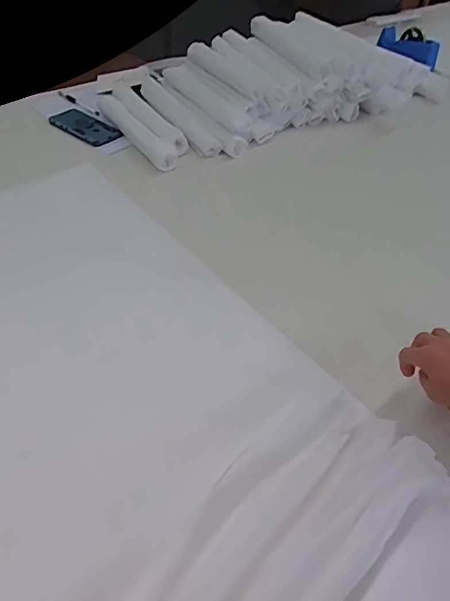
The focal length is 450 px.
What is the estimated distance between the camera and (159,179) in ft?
2.881

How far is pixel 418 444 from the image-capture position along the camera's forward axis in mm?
480

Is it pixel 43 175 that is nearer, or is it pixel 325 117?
pixel 43 175

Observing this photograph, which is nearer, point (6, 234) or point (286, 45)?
point (6, 234)

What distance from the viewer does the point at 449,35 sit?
1.514 meters

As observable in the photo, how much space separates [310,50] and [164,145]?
1.231 feet

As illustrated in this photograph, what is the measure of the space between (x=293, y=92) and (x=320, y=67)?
0.069 meters

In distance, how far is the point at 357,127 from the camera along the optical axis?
1.087 metres

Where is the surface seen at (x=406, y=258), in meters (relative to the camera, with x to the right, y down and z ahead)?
(0.555, -0.127, 1.390)

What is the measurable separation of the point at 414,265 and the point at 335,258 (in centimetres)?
23.8

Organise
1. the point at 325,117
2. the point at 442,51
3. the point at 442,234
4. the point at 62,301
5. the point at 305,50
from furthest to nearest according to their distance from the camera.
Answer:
1. the point at 442,51
2. the point at 442,234
3. the point at 325,117
4. the point at 305,50
5. the point at 62,301

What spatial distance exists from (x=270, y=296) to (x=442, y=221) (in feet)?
2.143

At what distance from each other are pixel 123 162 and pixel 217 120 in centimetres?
21.0

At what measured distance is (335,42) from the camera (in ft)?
3.236

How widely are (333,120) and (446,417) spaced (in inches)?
29.25

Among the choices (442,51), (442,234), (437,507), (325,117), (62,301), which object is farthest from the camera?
(442,51)

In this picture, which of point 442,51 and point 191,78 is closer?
point 191,78

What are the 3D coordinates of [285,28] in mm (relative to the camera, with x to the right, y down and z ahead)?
(133, -596, 997)

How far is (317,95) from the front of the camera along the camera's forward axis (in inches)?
38.43

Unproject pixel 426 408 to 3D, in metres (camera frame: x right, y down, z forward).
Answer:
(0.250, 0.134, 0.565)

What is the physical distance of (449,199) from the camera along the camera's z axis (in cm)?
126.6

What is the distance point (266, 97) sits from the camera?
0.915m

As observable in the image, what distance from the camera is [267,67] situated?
944 mm
